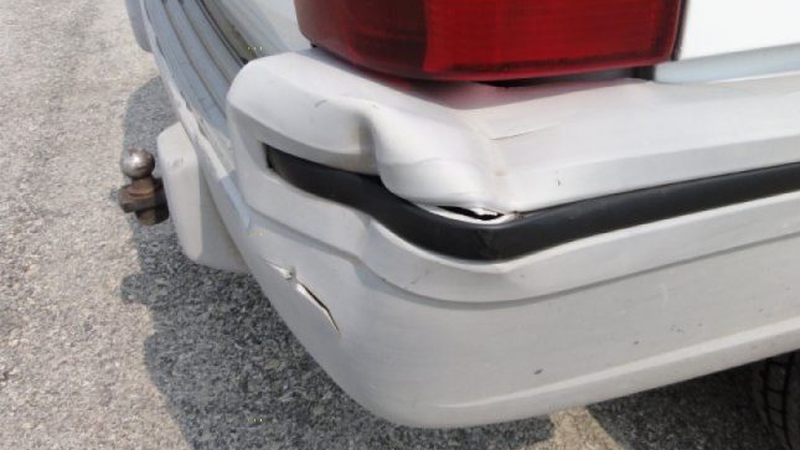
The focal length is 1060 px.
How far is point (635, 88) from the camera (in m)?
0.76
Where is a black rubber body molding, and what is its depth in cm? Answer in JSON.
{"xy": [594, 208], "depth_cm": 71.3}
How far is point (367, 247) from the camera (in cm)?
73.1
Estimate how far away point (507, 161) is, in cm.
70.8
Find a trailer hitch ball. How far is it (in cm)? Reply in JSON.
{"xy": [142, 187], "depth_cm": 108.6}
